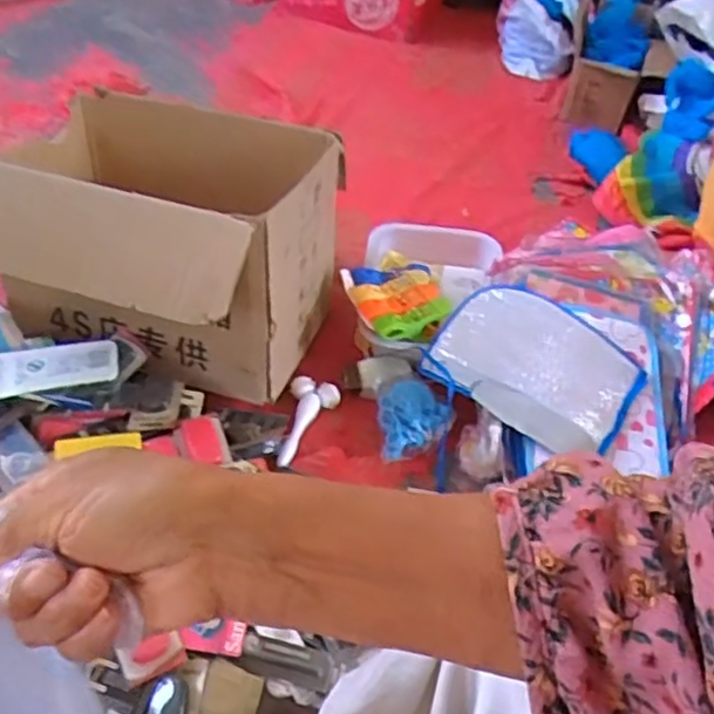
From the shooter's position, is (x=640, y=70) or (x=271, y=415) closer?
(x=271, y=415)

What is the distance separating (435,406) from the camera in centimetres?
97.8

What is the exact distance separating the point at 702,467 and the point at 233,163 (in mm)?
897

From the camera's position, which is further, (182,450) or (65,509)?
(182,450)

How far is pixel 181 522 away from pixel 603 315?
890mm

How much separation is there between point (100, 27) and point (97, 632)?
1.830m

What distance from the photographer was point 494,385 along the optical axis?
947mm

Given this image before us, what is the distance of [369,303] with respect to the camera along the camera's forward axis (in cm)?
102.2

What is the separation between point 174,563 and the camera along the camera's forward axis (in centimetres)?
26.1

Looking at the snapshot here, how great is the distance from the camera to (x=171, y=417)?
88.9 cm

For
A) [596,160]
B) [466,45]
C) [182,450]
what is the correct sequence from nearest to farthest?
1. [182,450]
2. [596,160]
3. [466,45]

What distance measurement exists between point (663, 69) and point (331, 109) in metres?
0.678

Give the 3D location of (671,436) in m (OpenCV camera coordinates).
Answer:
(0.411, 0.104, 0.968)

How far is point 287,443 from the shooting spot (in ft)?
3.152

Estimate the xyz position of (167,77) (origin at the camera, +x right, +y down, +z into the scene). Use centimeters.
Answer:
(-42.2, -62.0, 167.4)

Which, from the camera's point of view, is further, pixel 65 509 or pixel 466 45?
pixel 466 45

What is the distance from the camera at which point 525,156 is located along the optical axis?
5.028ft

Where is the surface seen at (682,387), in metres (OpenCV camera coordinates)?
(0.452, 0.042, 1.028)

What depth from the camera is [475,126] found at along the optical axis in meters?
1.560

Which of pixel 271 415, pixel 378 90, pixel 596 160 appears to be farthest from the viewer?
pixel 378 90

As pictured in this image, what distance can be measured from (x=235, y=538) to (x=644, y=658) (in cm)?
15.5

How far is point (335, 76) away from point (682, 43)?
71.4 cm

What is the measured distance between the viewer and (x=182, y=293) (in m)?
0.791
